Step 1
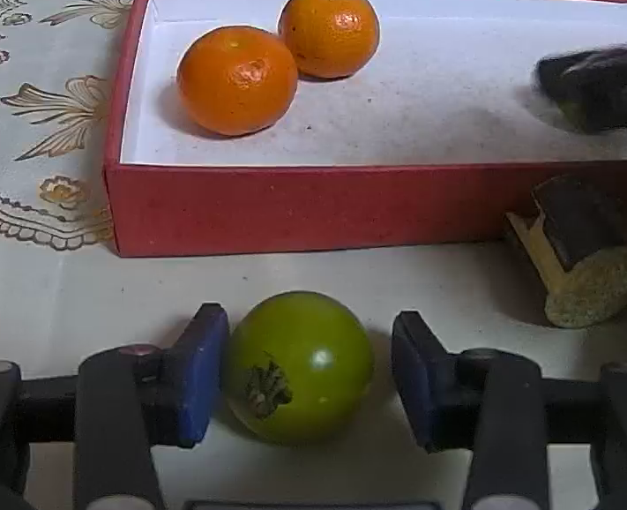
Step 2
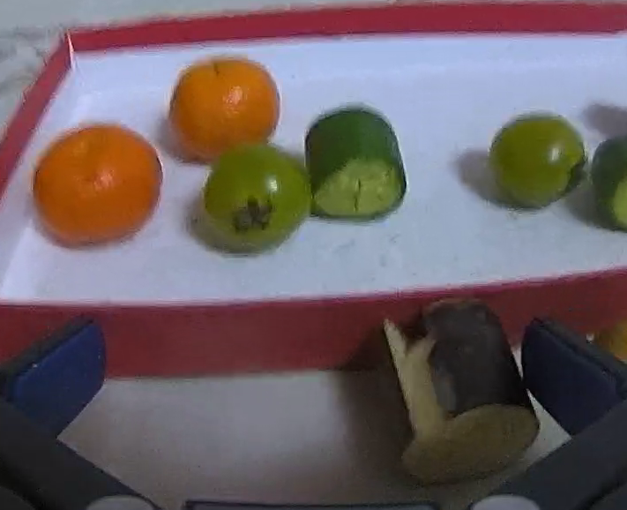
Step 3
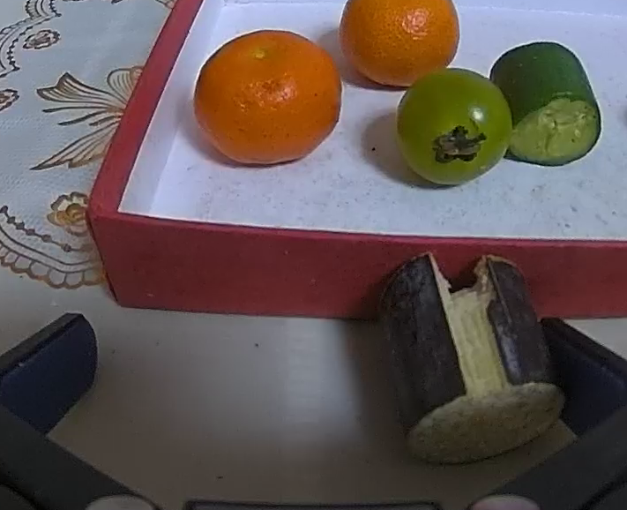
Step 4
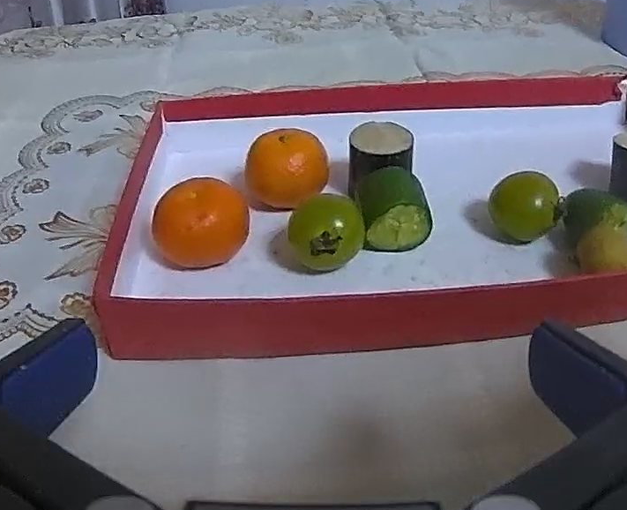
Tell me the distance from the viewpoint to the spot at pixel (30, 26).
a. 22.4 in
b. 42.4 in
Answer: b
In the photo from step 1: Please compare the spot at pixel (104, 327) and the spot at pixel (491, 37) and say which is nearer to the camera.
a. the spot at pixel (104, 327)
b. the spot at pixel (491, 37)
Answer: a
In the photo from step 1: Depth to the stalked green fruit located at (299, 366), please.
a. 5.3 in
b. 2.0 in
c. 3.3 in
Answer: a
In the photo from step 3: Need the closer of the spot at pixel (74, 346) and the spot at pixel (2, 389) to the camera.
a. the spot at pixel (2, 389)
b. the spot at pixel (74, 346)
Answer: a
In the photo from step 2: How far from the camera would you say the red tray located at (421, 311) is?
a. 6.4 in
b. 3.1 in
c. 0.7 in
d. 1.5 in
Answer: a
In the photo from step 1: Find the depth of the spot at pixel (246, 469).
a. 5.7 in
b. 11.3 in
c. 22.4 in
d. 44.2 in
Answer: a
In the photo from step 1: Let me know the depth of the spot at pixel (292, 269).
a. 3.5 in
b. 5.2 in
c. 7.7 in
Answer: c
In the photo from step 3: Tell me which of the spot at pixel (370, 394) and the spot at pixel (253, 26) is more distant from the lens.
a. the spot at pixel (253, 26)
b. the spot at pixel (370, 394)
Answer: a
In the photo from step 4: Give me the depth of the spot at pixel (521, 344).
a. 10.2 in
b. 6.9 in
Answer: a
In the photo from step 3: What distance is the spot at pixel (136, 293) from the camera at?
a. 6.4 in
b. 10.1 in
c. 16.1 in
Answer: a
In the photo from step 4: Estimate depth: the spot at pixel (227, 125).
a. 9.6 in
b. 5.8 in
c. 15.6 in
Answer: c
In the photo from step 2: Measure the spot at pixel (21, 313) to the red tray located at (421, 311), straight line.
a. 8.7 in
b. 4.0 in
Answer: b
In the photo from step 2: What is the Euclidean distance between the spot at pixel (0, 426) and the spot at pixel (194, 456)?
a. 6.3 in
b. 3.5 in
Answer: b
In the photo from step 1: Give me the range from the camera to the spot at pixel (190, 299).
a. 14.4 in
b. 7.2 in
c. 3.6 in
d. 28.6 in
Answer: b
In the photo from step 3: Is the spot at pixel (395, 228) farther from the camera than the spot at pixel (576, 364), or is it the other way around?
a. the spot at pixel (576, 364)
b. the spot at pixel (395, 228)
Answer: b
